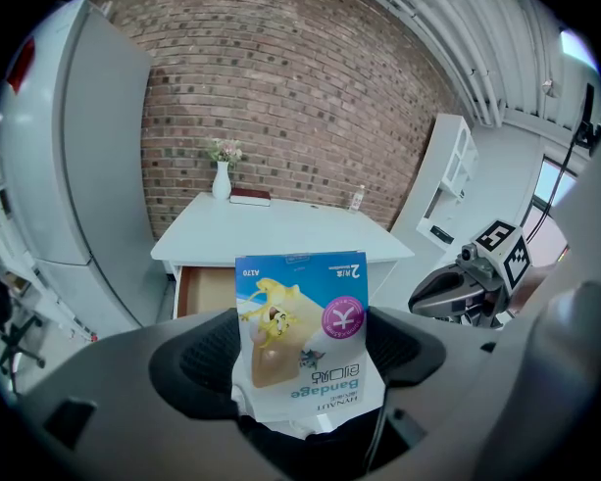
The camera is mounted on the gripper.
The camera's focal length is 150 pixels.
lens-to-spot at pixel <434, 283> distance: 7.3 inches.
measured depth of the spot at pixel <369, 200>: 52.2 inches.
closer: the spot at pixel <236, 237> or the spot at pixel <273, 139>: The spot at pixel <236, 237>.
the spot at pixel <367, 138> depth from viewpoint: 38.1 inches.
camera proximity the spot at pixel <319, 264> vs the spot at pixel <343, 243>: The spot at pixel <319, 264>.
